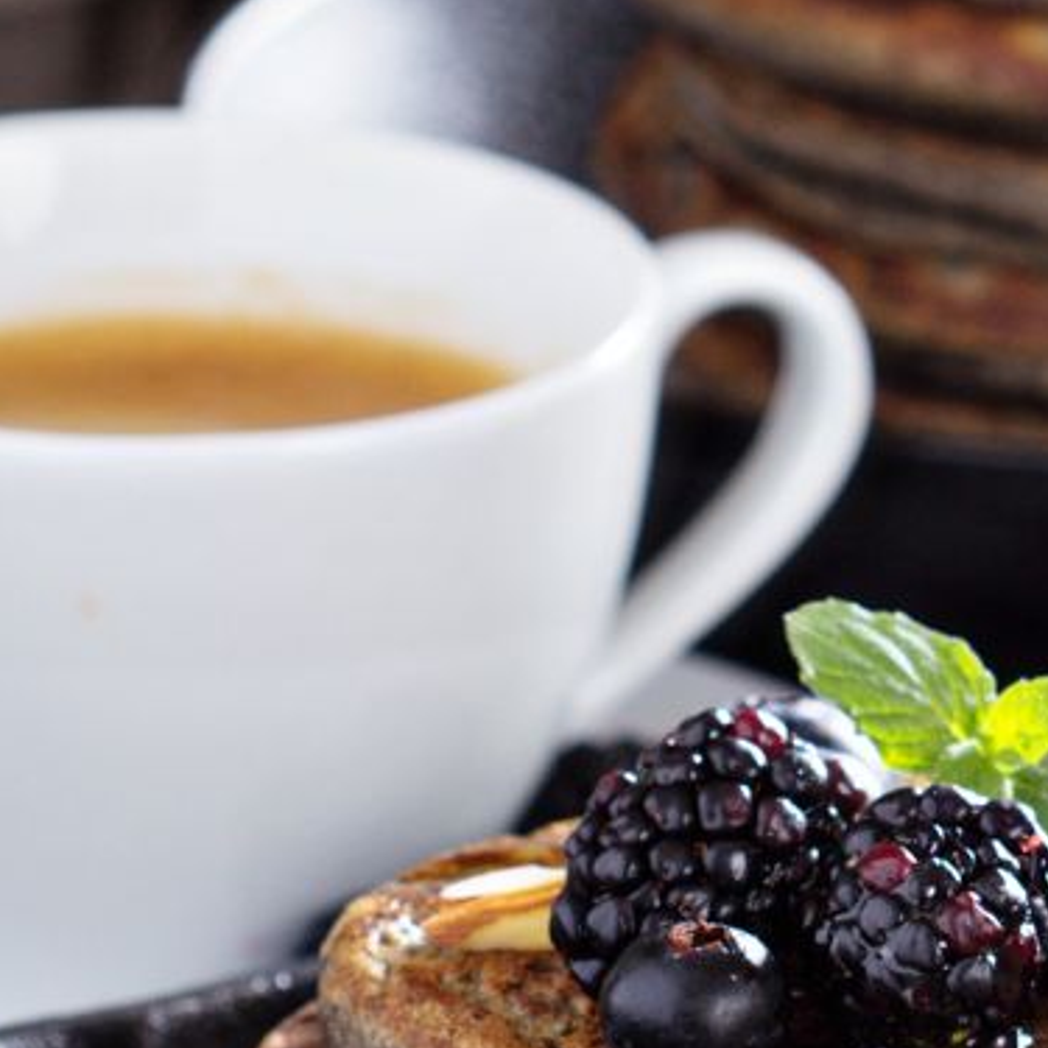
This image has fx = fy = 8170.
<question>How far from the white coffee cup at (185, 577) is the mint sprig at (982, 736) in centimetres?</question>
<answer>10.5cm</answer>
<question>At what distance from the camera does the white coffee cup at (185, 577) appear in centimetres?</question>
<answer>71.0cm</answer>
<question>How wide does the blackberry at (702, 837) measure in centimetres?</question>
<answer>1.8cm</answer>
